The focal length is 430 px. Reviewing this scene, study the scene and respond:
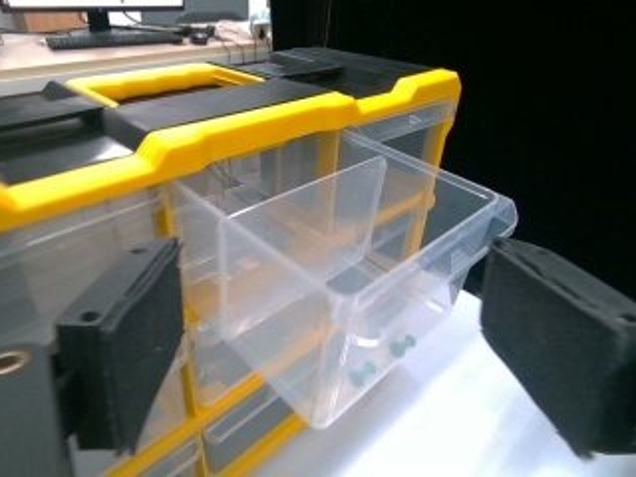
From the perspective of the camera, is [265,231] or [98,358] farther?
[265,231]

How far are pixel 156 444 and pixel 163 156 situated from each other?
0.630 feet

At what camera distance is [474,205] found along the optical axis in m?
0.226

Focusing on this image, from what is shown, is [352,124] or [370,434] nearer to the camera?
[352,124]

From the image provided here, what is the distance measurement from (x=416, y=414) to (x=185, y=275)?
0.319 m

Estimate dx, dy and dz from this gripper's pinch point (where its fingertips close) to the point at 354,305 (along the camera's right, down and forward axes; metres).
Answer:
(0.011, 0.014, 0.029)

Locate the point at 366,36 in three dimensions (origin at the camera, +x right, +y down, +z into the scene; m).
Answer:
(0.121, -0.510, 1.099)

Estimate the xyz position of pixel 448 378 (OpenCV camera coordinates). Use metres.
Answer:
(0.142, 0.154, 0.485)

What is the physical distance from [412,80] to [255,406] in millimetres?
268

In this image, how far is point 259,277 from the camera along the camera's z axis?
0.172 m

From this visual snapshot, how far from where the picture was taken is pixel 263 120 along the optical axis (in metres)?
0.222

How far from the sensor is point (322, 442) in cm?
40.8

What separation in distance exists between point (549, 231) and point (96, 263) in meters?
0.953

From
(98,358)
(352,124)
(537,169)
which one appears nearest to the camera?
(98,358)

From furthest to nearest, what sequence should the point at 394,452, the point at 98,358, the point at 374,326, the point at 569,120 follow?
the point at 569,120
the point at 394,452
the point at 374,326
the point at 98,358

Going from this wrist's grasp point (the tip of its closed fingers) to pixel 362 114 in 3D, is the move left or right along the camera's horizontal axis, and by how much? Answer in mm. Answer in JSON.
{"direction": "right", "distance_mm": 26}

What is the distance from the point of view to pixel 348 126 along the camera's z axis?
268 mm

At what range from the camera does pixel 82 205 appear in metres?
0.162

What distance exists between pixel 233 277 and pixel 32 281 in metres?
0.083

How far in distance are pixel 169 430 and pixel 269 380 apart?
11.8 centimetres

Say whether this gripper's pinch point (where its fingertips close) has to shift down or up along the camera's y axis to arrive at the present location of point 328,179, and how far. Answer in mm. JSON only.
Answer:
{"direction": "up", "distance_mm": 38}

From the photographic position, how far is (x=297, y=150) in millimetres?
288

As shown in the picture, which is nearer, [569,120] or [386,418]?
[386,418]

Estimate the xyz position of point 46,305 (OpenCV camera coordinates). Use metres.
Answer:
(-0.119, 0.029, 0.179)

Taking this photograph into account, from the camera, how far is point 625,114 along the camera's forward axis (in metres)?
0.761

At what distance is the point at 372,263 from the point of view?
11.48 inches

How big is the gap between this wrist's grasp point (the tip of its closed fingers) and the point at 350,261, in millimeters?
168
